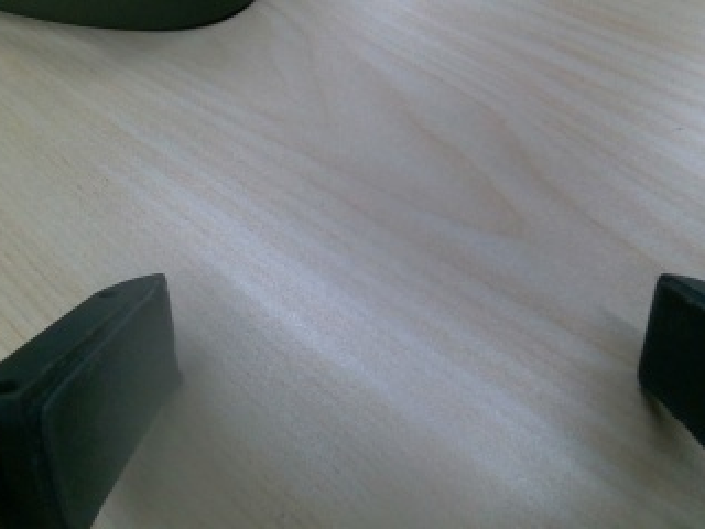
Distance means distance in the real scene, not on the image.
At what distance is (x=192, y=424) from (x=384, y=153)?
0.099m

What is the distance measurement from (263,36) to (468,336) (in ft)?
0.474

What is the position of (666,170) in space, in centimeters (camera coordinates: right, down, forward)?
(9.9, -3.0, 14.8)

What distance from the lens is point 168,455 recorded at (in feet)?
0.383

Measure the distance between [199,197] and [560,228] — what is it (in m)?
0.112

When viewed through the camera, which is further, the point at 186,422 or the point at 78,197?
the point at 78,197

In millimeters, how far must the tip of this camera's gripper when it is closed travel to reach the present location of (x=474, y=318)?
29

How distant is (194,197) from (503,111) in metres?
0.108

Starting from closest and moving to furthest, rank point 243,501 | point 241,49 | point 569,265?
point 243,501 → point 569,265 → point 241,49

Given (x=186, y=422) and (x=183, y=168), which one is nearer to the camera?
(x=186, y=422)

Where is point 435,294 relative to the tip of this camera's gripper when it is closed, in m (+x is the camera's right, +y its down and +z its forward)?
(0.012, 0.002, 0.021)

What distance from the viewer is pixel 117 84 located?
18.3 centimetres

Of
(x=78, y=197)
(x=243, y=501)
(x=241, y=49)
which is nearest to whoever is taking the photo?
(x=243, y=501)

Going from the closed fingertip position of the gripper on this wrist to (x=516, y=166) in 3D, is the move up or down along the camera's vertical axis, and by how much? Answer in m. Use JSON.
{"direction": "up", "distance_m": 0.038}

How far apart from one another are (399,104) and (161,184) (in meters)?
0.085

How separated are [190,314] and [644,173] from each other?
145 millimetres

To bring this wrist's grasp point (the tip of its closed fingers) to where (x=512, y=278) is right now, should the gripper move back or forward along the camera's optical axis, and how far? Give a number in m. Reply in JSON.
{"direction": "forward", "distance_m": 0.022}

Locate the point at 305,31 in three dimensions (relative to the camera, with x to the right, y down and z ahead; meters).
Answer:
(-0.019, -0.093, 0.191)

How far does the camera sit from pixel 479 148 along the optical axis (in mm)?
157

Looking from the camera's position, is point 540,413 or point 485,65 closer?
point 540,413

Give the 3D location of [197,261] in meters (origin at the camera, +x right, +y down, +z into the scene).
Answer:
(-0.046, -0.001, 0.143)

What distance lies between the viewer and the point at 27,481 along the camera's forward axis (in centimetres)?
5.7

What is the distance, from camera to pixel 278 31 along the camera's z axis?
0.631 feet

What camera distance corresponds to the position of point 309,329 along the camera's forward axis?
0.130 metres

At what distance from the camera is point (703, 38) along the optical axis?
0.576 feet

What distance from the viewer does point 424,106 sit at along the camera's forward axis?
167 millimetres

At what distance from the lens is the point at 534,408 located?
11.7 cm
